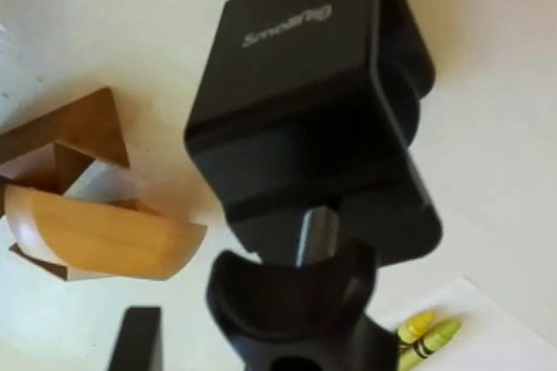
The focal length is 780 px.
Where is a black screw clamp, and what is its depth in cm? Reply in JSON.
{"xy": [316, 82], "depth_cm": 16.5}
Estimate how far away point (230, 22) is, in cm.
21.0
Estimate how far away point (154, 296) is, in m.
0.336
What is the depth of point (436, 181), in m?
0.265
